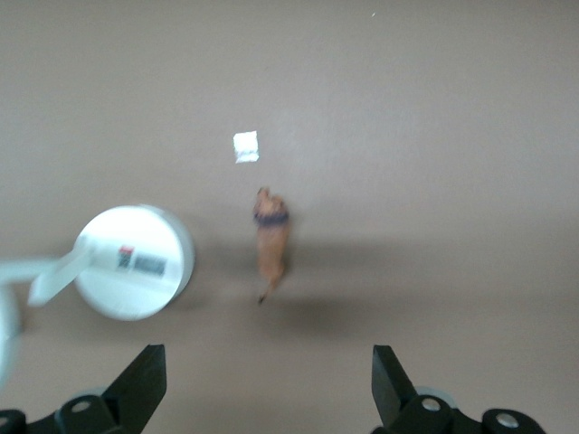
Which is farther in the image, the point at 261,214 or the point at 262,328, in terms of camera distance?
the point at 262,328

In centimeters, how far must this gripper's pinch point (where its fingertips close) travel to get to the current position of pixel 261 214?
17.3

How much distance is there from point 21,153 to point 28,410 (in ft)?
1.007

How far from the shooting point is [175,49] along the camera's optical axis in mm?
375

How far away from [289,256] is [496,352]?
0.259 metres

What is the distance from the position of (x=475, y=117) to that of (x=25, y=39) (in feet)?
1.618

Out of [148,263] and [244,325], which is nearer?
[148,263]

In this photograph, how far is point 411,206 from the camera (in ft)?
1.259

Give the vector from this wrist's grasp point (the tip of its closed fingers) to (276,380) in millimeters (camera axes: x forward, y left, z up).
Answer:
(242, 8, -123)

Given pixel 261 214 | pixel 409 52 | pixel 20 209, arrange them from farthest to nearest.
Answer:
pixel 20 209, pixel 409 52, pixel 261 214

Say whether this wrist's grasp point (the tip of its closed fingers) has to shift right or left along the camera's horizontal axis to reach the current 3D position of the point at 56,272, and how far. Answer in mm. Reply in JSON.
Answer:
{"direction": "left", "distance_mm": 194}

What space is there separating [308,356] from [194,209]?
0.213m

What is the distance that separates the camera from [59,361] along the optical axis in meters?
0.413

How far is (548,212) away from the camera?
380mm

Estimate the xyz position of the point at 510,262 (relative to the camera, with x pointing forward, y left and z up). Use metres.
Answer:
(0.386, -0.242, -0.046)

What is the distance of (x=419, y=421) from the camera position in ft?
0.316

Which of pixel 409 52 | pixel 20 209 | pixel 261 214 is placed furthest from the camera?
pixel 20 209

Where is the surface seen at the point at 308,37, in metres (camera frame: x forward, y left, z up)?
(0.370, -0.017, 0.195)

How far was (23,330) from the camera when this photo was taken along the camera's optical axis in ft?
1.348

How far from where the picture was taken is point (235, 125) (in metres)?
0.381

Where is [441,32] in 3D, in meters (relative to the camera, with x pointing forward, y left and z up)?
(0.365, -0.157, 0.198)

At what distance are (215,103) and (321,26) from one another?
0.139 metres

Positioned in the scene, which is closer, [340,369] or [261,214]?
[261,214]

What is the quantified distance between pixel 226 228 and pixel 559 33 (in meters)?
0.406

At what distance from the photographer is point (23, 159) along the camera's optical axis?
1.285 ft

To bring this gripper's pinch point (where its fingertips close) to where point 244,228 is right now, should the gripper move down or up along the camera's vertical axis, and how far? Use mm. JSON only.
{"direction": "up", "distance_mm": 54}

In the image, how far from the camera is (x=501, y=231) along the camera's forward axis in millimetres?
383
